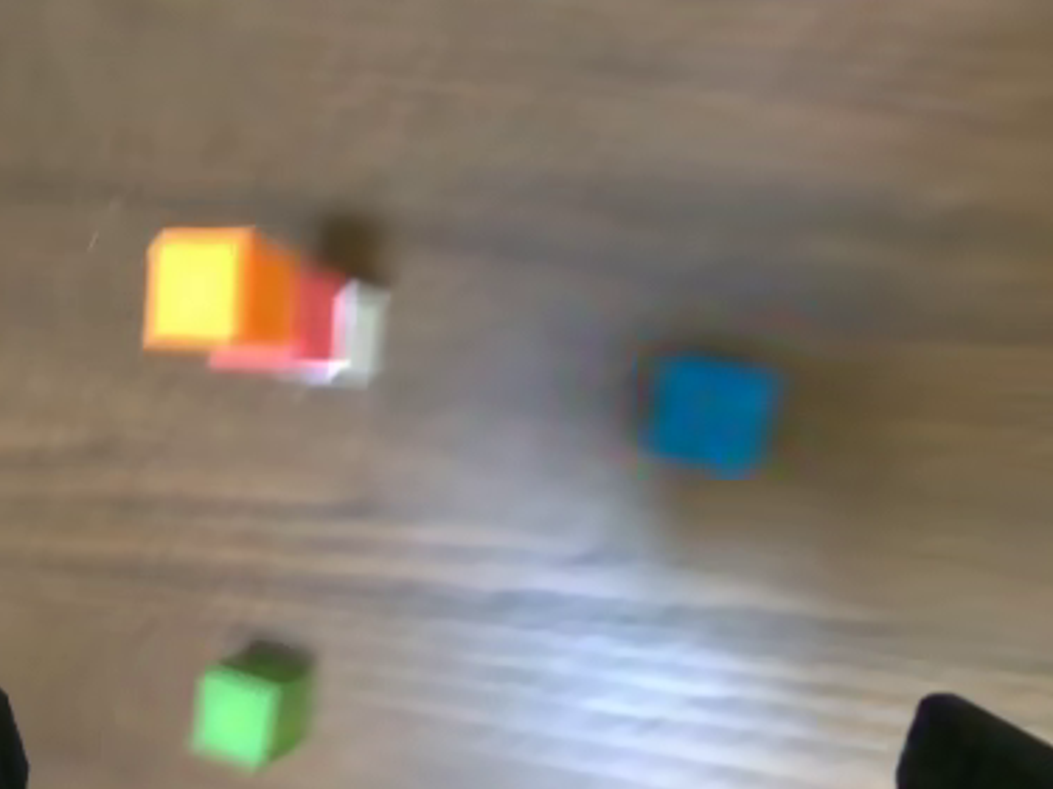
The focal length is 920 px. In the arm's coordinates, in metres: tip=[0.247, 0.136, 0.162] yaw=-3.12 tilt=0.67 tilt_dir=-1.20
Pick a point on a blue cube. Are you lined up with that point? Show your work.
Blue cube: at (711, 411)
Spot straight below the gripper: (665, 570)
Offset right in the image ≈ 0.014 m
Offset up in the image ≈ 0.046 m
Image right, in the arm's axes = (cos(yaw), sin(yaw)) = (cos(-3.12), sin(-3.12)) = (-1.000, -0.022)
Image up, in the arm's axes = (-sin(yaw), cos(yaw)) = (0.022, -1.000)
Move = offset right · image right + offset up · image up = 0.014 · (-1.000, -0.022) + 0.046 · (0.022, -1.000) = (-0.013, -0.046) m
Target = tip + move = (0.247, 0.136) + (-0.013, -0.046) = (0.234, 0.090) m
Length of the move = √((-0.013)² + (-0.046)²) = 0.048 m
Lined up (within 0.02 m)? 0.048 ≥ 0.02, so no
